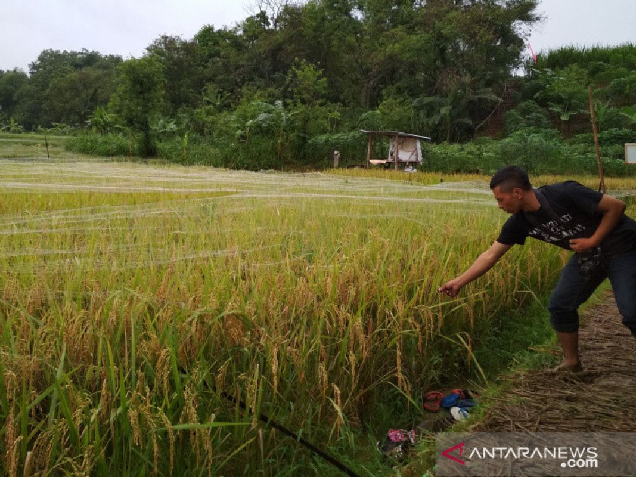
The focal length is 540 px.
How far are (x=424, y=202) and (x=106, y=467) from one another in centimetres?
368

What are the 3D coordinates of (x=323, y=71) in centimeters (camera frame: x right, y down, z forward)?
(23, -652, 2122)

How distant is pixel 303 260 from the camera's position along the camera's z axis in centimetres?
280

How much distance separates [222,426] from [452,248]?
190 centimetres

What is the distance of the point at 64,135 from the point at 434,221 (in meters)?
19.2

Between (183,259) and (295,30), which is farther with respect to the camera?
(295,30)

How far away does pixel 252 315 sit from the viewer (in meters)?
2.01

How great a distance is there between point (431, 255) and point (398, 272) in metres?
0.34

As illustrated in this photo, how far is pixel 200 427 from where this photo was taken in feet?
4.69

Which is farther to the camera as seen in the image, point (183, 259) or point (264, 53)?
point (264, 53)

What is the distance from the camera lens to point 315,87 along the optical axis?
1724cm

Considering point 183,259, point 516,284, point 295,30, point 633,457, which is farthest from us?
point 295,30

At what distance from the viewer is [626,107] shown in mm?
15808

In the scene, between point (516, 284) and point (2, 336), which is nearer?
point (2, 336)

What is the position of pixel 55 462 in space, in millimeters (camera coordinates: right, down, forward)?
(-671, 573, 1401)

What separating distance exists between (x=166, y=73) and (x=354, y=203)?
19.5 meters

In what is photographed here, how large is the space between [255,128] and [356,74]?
8.21 meters

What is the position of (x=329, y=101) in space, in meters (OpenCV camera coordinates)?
(0.44, -5.28, 20.92)

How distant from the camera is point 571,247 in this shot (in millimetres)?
2139

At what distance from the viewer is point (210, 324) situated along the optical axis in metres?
1.83

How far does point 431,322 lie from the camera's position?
7.99 feet

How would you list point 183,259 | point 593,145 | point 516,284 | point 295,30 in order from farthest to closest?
point 295,30 > point 593,145 > point 516,284 > point 183,259

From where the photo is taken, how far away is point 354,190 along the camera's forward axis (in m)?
5.40
